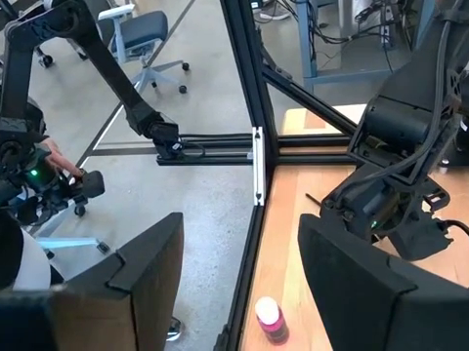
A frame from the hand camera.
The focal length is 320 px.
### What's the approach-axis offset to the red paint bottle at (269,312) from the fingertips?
approximately 0.206m

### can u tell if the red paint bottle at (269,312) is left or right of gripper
right

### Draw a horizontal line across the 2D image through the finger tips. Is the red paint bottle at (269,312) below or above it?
below

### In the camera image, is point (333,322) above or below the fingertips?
below

